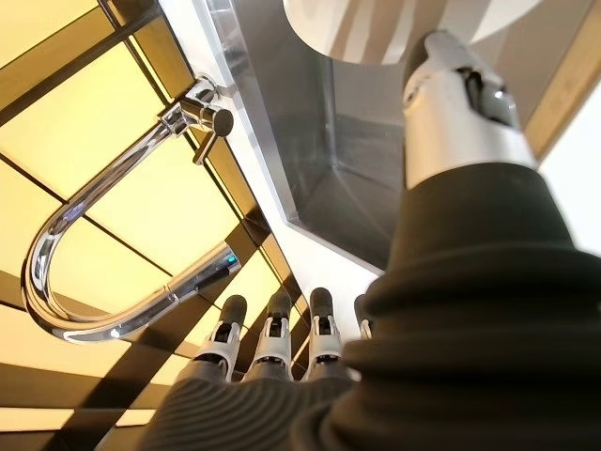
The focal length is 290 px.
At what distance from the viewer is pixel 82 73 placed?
1.276 feet

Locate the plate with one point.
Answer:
(413, 19)

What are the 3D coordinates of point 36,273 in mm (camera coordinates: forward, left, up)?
(327, 291, -52)

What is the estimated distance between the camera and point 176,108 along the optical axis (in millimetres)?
426

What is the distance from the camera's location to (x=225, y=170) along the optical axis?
0.700m

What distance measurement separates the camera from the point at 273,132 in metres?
0.547

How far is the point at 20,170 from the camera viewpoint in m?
0.389

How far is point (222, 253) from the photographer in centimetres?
31.6

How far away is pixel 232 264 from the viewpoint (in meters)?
0.319

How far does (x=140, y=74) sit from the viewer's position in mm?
444
